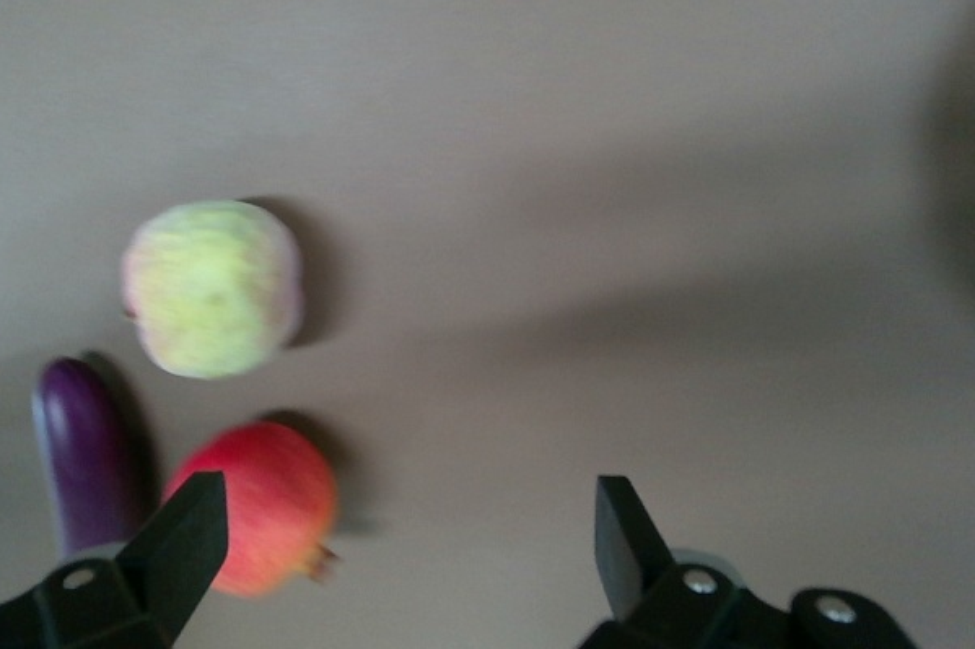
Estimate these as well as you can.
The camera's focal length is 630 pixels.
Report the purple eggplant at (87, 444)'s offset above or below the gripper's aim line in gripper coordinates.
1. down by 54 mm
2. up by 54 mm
1. down by 54 mm
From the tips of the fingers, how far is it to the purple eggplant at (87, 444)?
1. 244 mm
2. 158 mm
1. 244 mm
